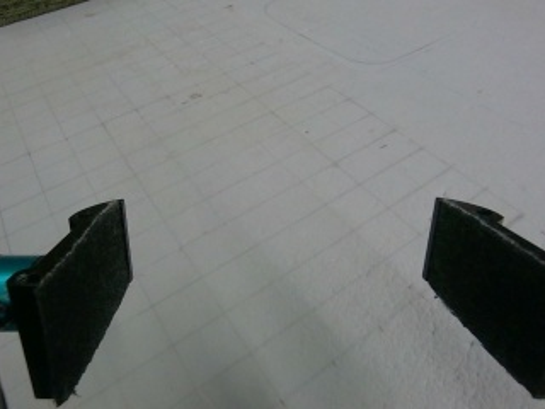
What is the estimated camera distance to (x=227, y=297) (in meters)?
0.16

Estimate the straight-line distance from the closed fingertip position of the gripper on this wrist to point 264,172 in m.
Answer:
0.10

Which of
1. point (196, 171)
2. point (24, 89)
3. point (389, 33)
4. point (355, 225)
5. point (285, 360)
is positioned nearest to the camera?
point (285, 360)

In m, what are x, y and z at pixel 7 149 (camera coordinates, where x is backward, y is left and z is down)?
(-0.220, 0.169, -0.035)

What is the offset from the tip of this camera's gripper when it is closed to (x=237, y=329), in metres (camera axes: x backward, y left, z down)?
(-0.036, 0.012, 0.044)

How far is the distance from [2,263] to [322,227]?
5.36 inches

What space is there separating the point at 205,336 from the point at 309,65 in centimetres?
20.8

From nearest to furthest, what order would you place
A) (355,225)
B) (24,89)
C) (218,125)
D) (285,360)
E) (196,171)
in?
(285,360), (355,225), (196,171), (218,125), (24,89)

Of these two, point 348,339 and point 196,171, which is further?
point 196,171

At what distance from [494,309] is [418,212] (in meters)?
0.11

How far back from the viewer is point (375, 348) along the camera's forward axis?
14.4cm

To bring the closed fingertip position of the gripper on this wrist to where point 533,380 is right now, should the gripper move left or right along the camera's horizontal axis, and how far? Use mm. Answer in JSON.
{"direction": "right", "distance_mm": 51}

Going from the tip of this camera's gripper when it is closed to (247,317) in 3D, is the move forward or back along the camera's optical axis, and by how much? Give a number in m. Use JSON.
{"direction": "forward", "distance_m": 0.039}

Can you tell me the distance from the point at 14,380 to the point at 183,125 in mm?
160

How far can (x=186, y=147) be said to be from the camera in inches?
8.62

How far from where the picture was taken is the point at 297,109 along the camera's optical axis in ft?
0.79

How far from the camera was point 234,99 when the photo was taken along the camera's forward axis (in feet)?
0.82

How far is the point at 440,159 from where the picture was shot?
211 mm

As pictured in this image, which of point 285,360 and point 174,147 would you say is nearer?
point 285,360

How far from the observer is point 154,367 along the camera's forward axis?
0.14 metres

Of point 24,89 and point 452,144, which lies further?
point 24,89

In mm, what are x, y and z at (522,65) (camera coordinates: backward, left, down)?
(-269, -170, -95)

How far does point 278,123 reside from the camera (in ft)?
0.76

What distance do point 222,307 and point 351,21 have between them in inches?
10.72

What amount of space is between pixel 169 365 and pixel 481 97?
240 millimetres

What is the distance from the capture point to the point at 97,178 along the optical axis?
203 mm

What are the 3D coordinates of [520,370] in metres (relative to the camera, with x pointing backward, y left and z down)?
(-0.077, -0.048, 0.033)
